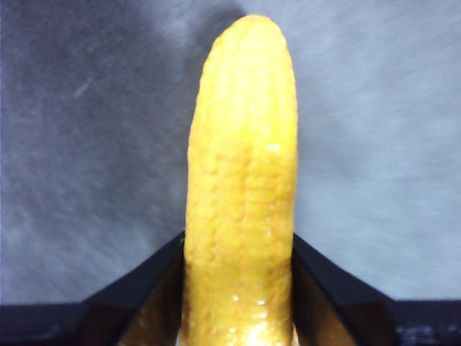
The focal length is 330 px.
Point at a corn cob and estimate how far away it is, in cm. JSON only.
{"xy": [241, 181], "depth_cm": 9.7}
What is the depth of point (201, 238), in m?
0.099
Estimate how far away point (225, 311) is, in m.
0.095
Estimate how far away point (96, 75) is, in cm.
14.0
